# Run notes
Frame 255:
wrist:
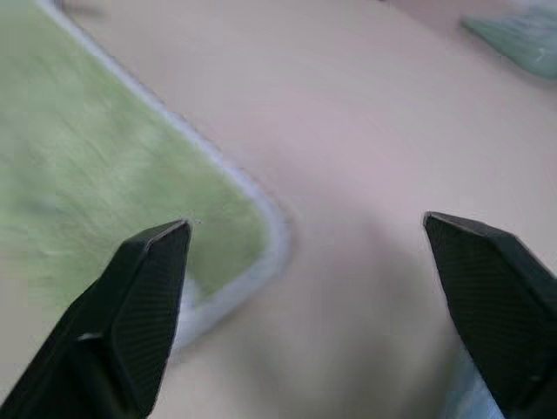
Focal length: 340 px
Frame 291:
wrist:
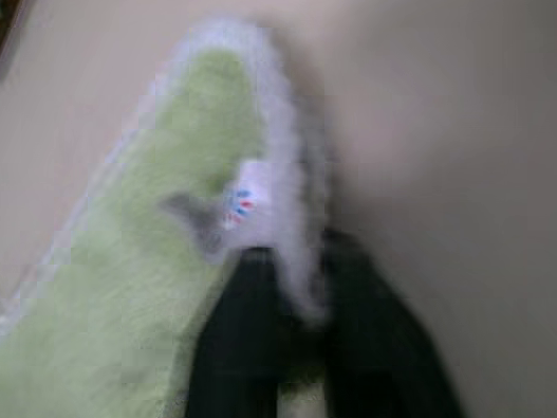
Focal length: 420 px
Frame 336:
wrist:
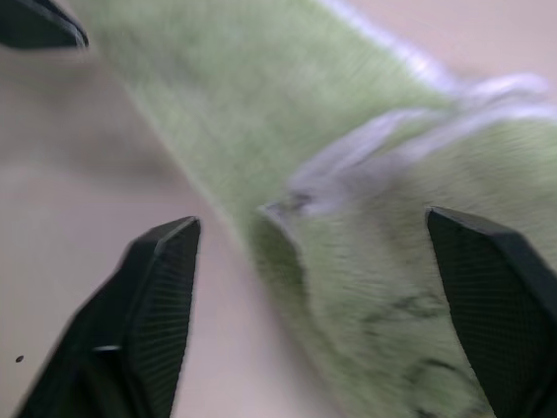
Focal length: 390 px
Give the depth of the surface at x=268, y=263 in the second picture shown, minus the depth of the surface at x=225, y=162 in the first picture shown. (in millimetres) -116 mm
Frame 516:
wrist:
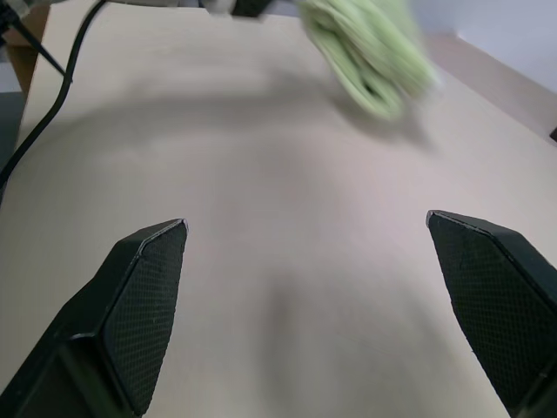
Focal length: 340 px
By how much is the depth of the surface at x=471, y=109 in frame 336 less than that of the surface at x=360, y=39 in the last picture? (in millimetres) 131 mm
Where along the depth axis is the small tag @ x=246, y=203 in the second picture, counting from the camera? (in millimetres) 103 mm
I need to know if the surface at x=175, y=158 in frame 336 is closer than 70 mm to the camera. No
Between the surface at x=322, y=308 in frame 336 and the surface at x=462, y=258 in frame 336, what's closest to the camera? The surface at x=462, y=258 in frame 336
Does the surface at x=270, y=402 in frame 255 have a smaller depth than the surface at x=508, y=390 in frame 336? No
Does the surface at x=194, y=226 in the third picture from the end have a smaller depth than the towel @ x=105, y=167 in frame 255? Yes
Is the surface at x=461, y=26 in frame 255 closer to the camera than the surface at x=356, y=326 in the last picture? No
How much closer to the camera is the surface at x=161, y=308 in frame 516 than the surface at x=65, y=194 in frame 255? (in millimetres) 81 mm
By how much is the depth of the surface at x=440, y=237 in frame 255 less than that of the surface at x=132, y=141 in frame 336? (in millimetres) 85 mm
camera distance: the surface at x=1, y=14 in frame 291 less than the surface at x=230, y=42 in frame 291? No
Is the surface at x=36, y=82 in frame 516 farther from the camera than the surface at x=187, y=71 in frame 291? Yes
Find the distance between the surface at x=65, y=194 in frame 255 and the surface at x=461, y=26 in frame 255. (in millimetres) 431 mm
